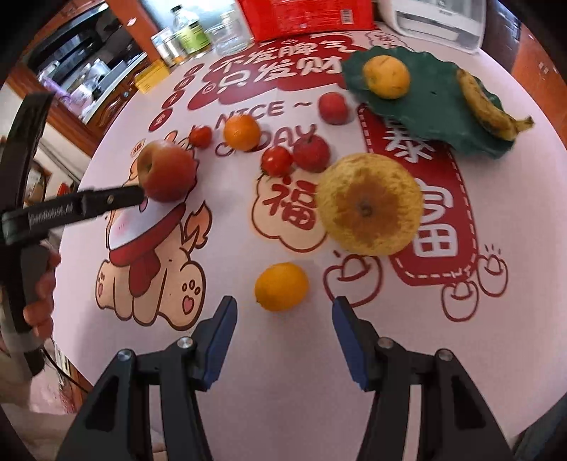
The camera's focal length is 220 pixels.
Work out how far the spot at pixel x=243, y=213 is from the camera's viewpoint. 18.7 centimetres
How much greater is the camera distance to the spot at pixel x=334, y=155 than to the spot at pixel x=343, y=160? 6.7 centimetres
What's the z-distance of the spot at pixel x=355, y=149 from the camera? 18.1 centimetres
